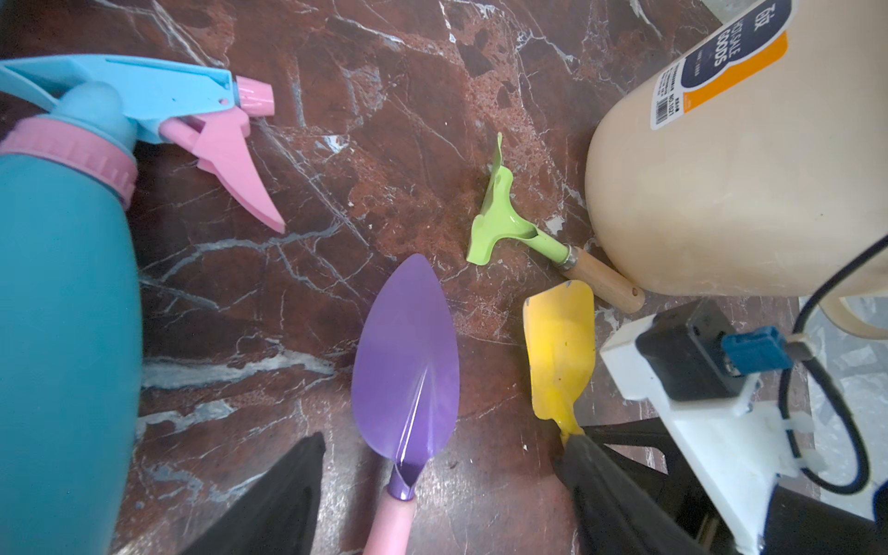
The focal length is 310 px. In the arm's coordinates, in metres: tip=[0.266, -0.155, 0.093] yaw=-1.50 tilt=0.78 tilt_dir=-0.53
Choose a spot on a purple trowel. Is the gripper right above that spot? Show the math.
Purple trowel: pixel (405, 355)
Where the gripper would land: (384, 410)
Offset right in the picture ≈ 0.012 m
Offset up in the picture ≈ 0.022 m
Picture right, in the arm's axes = (cos(yaw), sin(yaw)) = (cos(-1.50), sin(-1.50)) = (0.071, -0.997)
Picture up, in the arm's axes = (-sin(yaw), cos(yaw)) = (0.997, 0.071)
Move = offset right × picture right + offset up × picture up = 0.012 × (0.071, -0.997) + 0.022 × (0.997, 0.071) = (0.023, -0.010) m
New position = tip + move = (0.266, -0.155) + (0.023, -0.010) = (0.289, -0.165) m
Distance to move = √(0.023² + (-0.010)²) = 0.025 m
Lined up (within 0.02 m)? 0.025 ≥ 0.02, so no
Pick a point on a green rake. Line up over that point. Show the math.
Green rake: pixel (505, 220)
Where the gripper would land: (384, 410)
Offset right in the picture ≈ 0.089 m
Offset up in the picture ≈ 0.102 m
Picture right, in the arm's axes = (cos(yaw), sin(yaw)) = (cos(-1.50), sin(-1.50)) = (0.071, -0.997)
Picture up, in the arm's axes = (-sin(yaw), cos(yaw)) = (0.997, 0.071)
Move = offset right × picture right + offset up × picture up = 0.089 × (0.071, -0.997) + 0.102 × (0.997, 0.071) = (0.108, -0.081) m
New position = tip + move = (0.266, -0.155) + (0.108, -0.081) = (0.374, -0.236) m
Distance to move = √(0.108² + (-0.081)²) = 0.135 m
Lined up before moving (within 0.02 m)? 0.135 ≥ 0.02, so no
